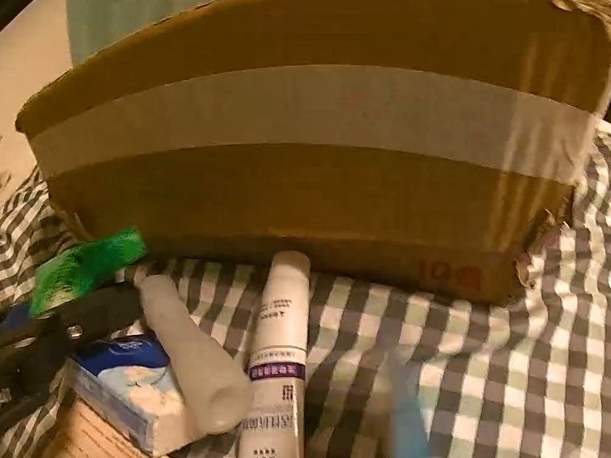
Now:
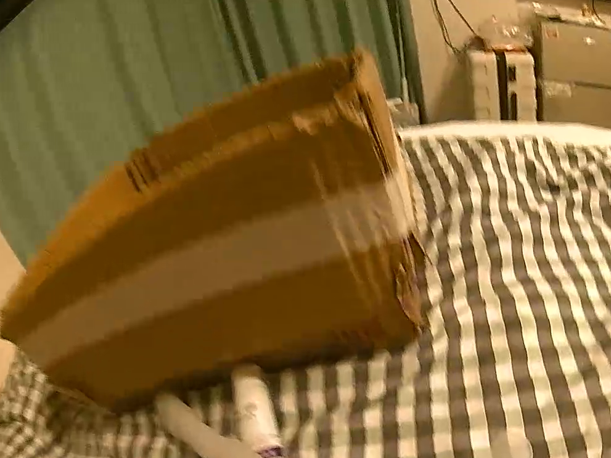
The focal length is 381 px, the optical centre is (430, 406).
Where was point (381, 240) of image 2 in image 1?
[550, 175]
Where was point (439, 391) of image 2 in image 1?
[519, 374]
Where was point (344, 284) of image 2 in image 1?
[479, 203]
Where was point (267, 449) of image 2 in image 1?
[285, 363]
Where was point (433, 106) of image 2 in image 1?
hidden
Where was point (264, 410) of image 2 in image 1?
[298, 315]
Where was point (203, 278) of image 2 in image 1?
[305, 117]
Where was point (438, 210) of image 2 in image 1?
hidden
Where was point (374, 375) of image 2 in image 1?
[453, 325]
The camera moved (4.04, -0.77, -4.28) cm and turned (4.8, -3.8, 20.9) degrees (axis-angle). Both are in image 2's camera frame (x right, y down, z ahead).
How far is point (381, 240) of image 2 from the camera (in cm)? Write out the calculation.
In image 1: (550, 175)
Lens distortion: too large to triangulate
Depth ≈ 15.6 cm
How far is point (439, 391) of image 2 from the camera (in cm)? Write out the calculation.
In image 1: (519, 374)
Lens distortion: small
With the camera's turn undone = (519, 374) rotated by (-4.8, 3.8, -20.9) degrees = (533, 371)
Parallax in x = 533 − 439 = 94 px
Pixels from centre = 533 − 430 = 103 px
Depth = (focal length × move right − pixels from centre × move ahead) ÷ parallax = (381 × 4.04 − 103 × (-4.28)) ÷ 94 = (1539.24 − (-440.84)) ÷ 94 = 1980.08 ÷ 94 = 21.1 cm
